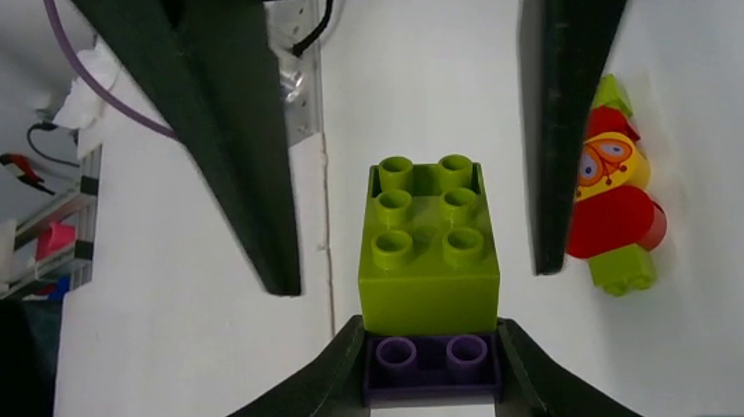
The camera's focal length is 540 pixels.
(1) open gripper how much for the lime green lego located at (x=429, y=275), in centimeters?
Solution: 3.1
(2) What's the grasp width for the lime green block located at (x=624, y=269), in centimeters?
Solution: 3.8
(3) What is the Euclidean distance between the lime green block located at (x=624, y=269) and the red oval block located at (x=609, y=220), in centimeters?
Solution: 3.2
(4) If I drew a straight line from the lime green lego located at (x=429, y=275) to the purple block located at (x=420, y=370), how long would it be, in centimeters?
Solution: 2.3
